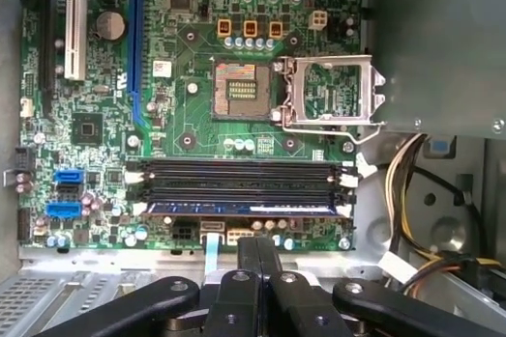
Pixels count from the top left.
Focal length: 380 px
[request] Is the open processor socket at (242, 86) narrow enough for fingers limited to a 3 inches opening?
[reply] yes
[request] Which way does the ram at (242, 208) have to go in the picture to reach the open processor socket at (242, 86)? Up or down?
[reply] up
